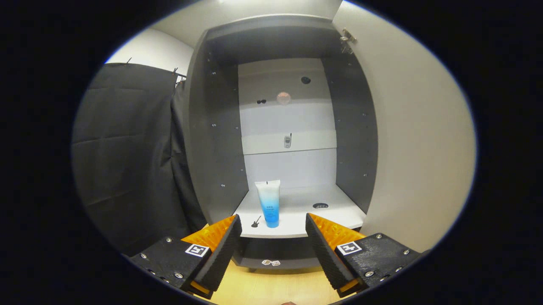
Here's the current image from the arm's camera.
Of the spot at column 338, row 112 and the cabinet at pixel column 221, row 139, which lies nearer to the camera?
The cabinet at pixel column 221, row 139 is in front.
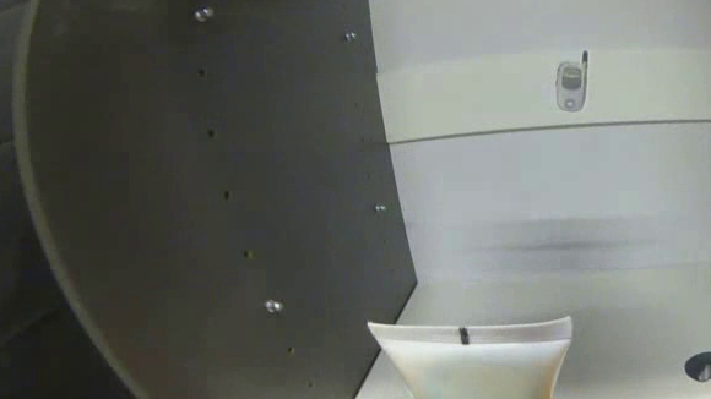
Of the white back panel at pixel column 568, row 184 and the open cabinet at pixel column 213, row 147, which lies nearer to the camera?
The open cabinet is in front.
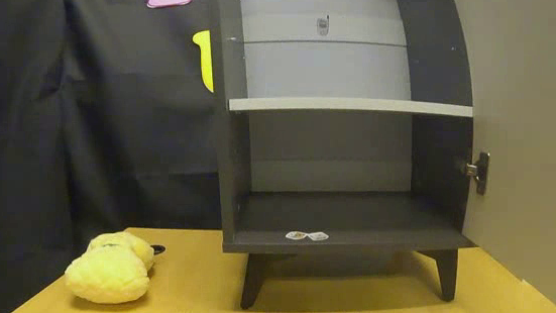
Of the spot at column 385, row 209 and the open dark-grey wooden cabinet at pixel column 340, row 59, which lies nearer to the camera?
The spot at column 385, row 209 is in front.
